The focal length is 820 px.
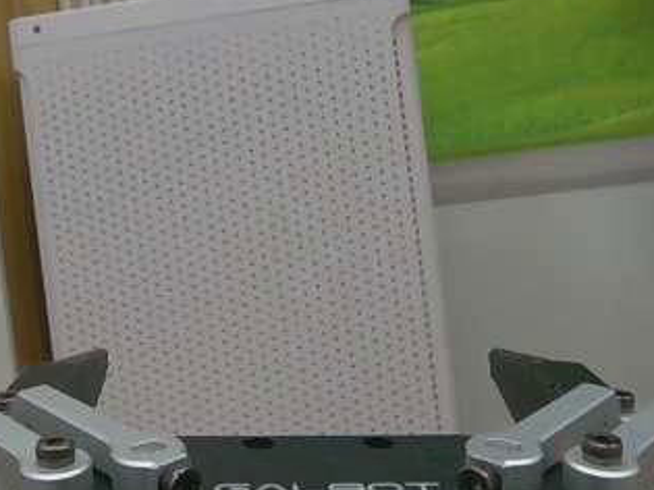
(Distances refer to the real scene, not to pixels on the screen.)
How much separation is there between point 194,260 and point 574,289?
0.81 meters

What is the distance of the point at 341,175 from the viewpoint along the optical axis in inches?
42.97

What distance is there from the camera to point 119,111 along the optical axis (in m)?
1.10

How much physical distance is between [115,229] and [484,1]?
0.85 meters

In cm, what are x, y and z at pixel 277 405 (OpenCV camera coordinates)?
(-7.0, 21.9, 113.7)

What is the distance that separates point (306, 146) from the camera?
3.576ft

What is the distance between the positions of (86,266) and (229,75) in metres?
0.34

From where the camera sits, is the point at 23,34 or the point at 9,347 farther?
the point at 9,347

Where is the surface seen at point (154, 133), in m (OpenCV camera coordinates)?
(-0.238, -0.152, 1.103)

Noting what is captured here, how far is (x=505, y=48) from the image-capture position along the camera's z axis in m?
1.55

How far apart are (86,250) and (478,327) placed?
2.680ft

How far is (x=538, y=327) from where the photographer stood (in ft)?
5.31

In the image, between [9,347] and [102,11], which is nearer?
[102,11]

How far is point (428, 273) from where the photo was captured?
1.11m

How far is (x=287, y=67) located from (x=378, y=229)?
0.25 meters

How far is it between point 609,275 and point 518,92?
1.258ft

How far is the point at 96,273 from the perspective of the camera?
113.3 centimetres

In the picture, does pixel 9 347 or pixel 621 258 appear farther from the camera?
pixel 621 258

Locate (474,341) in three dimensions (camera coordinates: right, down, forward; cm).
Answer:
(28.1, 18.5, 162.8)

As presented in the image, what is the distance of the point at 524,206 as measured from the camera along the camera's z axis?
158.8 cm

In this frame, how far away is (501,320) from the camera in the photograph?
162.4 cm

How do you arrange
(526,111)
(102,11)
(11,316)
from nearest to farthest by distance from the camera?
1. (102,11)
2. (11,316)
3. (526,111)

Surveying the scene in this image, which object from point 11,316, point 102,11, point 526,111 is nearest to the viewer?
point 102,11
